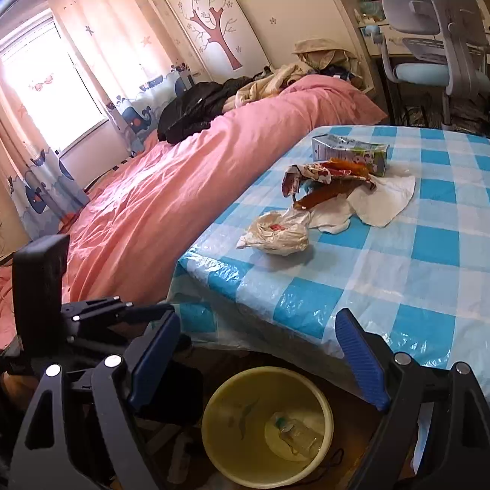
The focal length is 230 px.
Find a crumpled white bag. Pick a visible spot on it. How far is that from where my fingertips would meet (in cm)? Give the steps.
Where the fingertips would meet: pixel (259, 317), depth ≈ 12.9 cm
Crumpled white bag: pixel (276, 234), depth ≈ 26.3 cm
Forward = object depth − fingertip depth = 26.3 − 12.9 = 13.4 cm
Right of the fingertips ≈ 2.1 cm
Down from the fingertips ≈ -5.8 cm
Total distance = √(forward² + right² + down²) = √(13.4² + 2.1² + (-5.8)²) = 14.8 cm
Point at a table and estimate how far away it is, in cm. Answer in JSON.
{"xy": [446, 264], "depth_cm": 17.2}
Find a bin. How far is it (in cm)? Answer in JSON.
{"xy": [269, 424], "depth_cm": 44.6}
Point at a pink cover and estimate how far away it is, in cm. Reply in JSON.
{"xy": [182, 181], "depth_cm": 46.3}
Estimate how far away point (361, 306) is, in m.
0.19
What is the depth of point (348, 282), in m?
0.21
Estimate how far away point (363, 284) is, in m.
0.20
